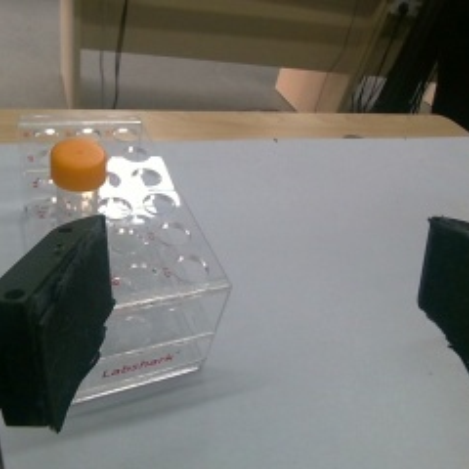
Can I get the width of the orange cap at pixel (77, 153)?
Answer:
Best guess: 19 mm.
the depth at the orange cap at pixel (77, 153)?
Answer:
It's 159 mm away.
